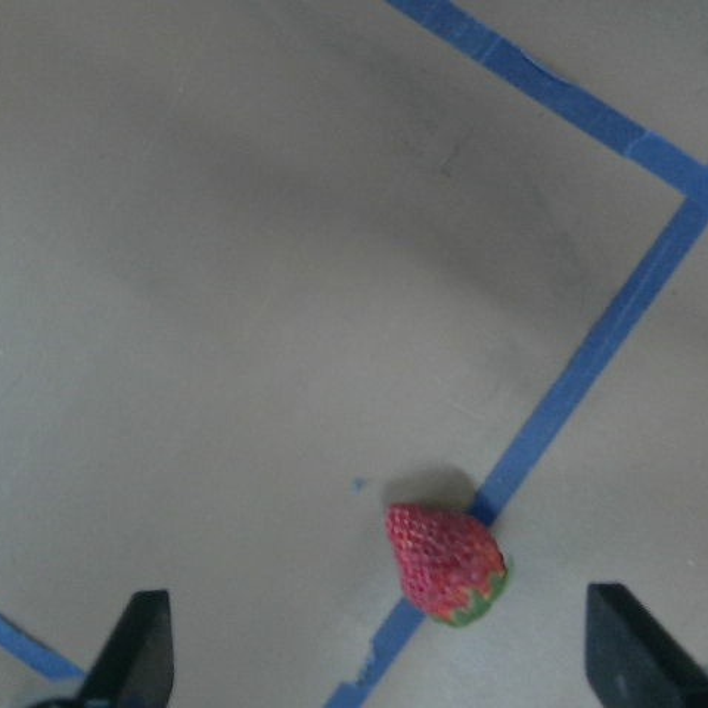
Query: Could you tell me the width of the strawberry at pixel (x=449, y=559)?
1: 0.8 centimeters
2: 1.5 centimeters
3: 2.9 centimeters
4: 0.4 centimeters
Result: 3: 2.9 centimeters
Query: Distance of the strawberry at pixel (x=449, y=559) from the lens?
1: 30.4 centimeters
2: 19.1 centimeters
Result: 2: 19.1 centimeters
